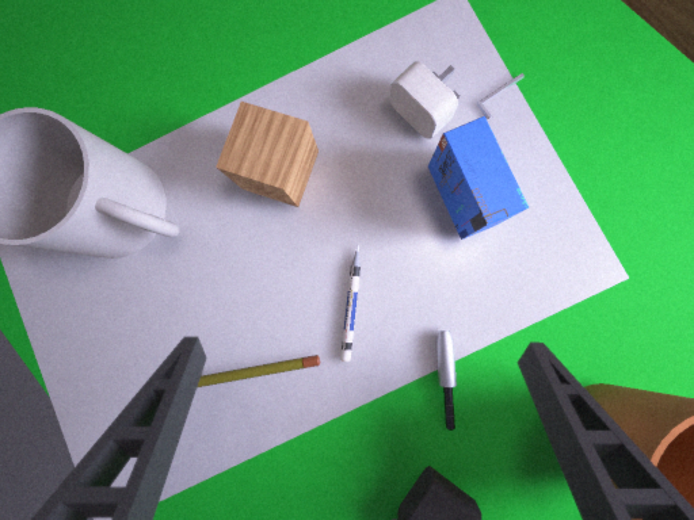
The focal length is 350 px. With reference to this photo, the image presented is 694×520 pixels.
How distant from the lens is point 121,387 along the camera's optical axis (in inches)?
10.45

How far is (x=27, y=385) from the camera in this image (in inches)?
44.42

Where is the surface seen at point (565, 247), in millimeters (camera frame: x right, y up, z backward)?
(161, 9, -254)

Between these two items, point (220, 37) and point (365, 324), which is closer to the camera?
point (365, 324)

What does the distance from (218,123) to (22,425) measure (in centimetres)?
141.5

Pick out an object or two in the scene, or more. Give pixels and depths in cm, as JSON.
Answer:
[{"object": "pen", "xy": [350, 309], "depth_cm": 25.2}, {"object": "charger", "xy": [424, 98], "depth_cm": 23.6}, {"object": "hex key", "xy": [495, 94], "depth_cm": 26.5}, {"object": "box", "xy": [475, 179], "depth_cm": 20.6}, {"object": "plug", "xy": [446, 374], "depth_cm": 23.9}, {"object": "mug", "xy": [56, 183], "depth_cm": 26.6}]

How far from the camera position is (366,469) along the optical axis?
0.815 ft

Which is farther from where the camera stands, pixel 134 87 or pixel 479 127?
pixel 134 87

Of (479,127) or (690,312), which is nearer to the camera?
(479,127)

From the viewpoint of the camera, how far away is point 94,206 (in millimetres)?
209

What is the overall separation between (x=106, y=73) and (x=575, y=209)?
0.39 metres

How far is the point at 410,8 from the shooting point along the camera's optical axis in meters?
0.28

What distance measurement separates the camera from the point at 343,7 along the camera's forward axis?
284 millimetres

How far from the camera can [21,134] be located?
22.4 cm

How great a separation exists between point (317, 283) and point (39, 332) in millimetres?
224

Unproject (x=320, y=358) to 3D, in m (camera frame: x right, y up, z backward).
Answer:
(-0.020, -0.073, -0.258)

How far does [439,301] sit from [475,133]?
0.385 feet

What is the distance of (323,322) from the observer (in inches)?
10.24
